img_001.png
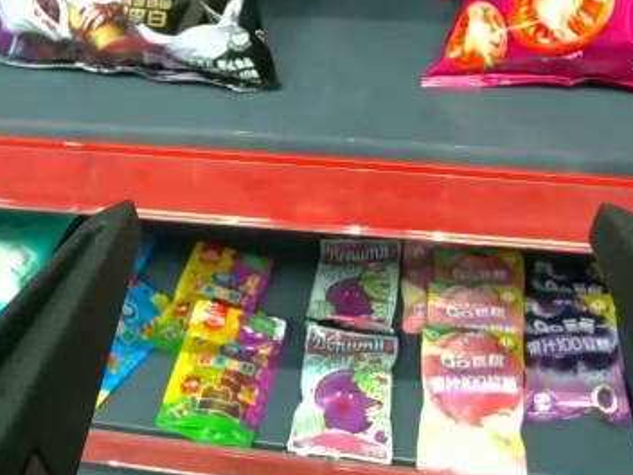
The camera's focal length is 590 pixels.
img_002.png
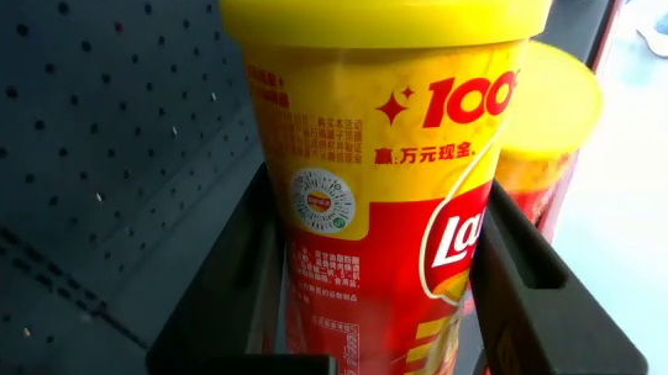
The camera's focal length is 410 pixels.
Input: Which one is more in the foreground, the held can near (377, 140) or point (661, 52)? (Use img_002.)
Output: The held can near (377, 140) sits closer.
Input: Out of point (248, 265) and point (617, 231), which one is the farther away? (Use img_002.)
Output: I think point (617, 231).
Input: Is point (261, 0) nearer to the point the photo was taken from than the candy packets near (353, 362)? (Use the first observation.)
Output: yes
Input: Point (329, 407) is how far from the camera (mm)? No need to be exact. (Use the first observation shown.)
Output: 619 millimetres, roughly.
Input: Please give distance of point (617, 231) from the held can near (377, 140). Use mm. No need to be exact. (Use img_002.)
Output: I get 1619 millimetres.
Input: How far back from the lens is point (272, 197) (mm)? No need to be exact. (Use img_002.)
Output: About 105 millimetres from the camera.
